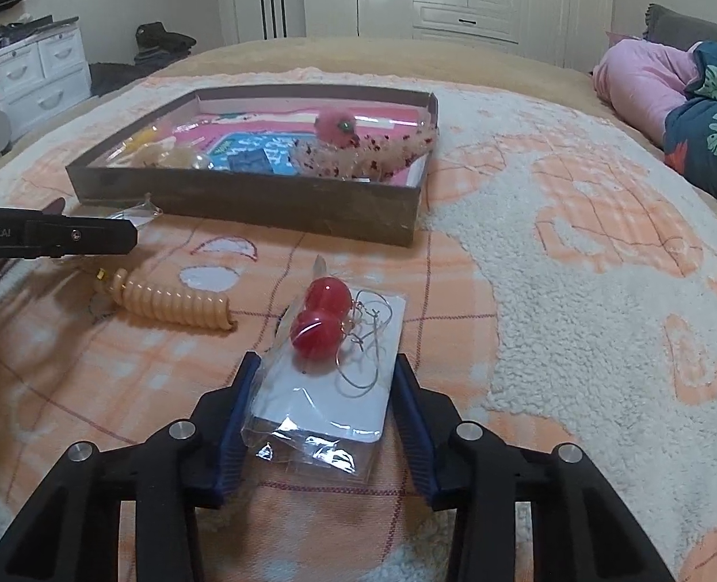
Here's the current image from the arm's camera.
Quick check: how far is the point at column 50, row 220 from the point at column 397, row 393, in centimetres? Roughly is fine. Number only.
15
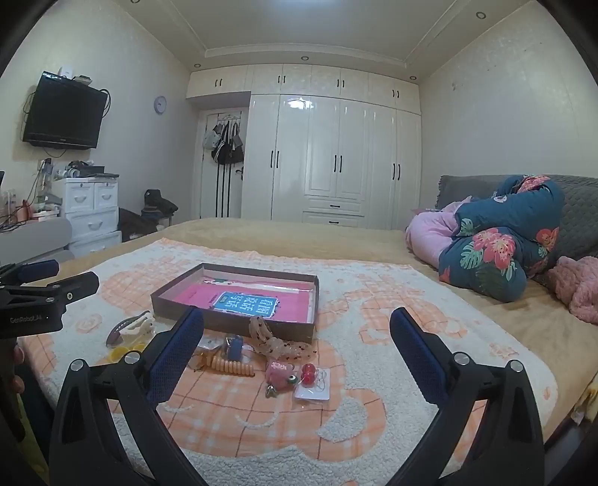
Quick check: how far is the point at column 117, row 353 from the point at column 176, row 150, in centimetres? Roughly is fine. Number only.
319
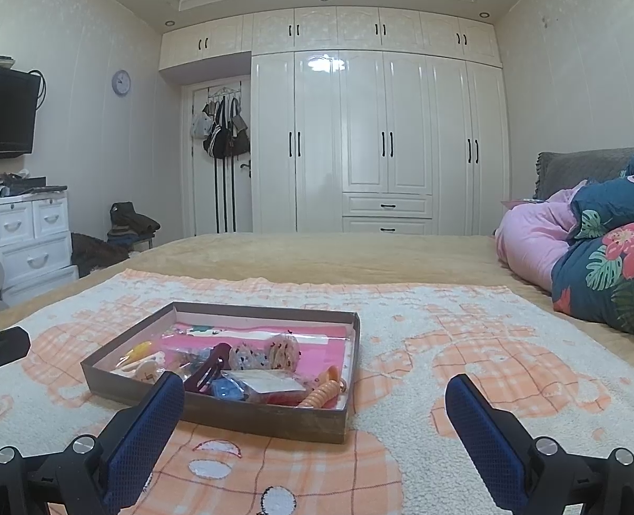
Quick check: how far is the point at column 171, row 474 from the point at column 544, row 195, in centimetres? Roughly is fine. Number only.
227
